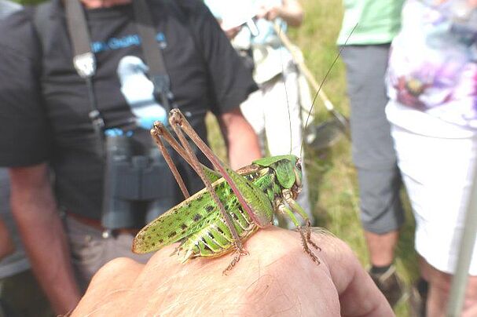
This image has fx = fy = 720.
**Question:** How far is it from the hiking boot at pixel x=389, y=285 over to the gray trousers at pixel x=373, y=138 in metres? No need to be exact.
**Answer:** 0.6

